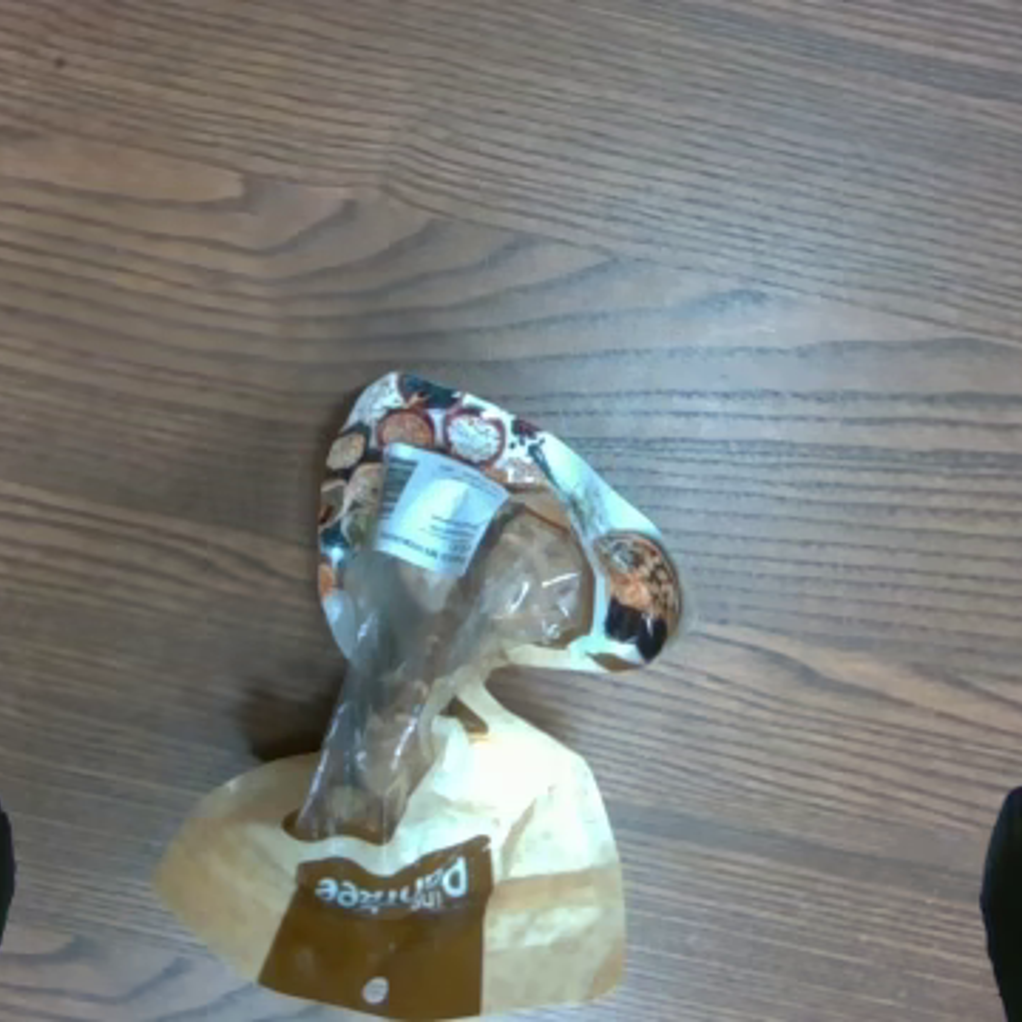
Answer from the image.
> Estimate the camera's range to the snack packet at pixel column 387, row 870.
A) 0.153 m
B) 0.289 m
B
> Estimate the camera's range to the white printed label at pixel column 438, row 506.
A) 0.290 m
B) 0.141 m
A
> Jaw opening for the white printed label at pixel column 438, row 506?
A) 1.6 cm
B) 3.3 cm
B
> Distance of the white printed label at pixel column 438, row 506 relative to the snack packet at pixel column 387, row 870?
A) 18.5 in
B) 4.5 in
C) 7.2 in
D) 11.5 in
B
